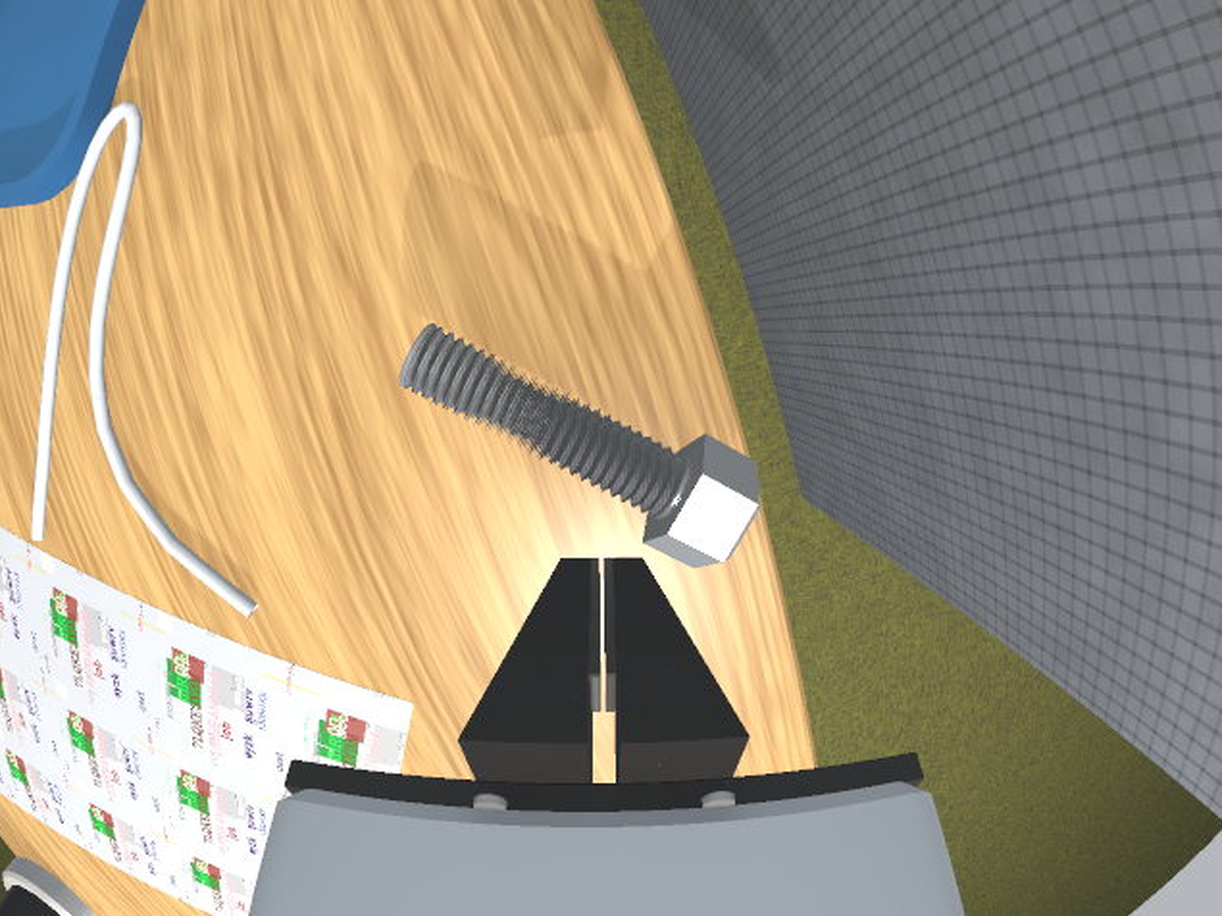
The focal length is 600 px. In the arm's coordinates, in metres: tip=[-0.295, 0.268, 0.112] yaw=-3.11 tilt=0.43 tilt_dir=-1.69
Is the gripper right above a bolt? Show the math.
Bolt: at (643, 472)
Going straight down, the gripper lands at: (588, 507)
Error right in the image ≈ 0.013 m
Error up in the image ≈ 0.016 m
Image right, in the arm's axes = (cos(yaw), sin(yaw)) = (cos(-3.11), sin(-3.11)) = (-1.000, -0.032)
Image up, in the arm's axes = (-sin(yaw), cos(yaw)) = (0.032, -1.000)
Move = error right × image right + error up × image up = 0.013 × (-1.000, -0.032) + 0.016 × (0.032, -1.000) = (-0.012, -0.016) m
Target = tip + move = (-0.295, 0.268) + (-0.012, -0.016) = (-0.307, 0.252) m
Length of the move = √((-0.012)² + (-0.016)²) = 0.02000 m
Lined up (within 0.02 m)? 0.02000 ≥ 0.02, so no
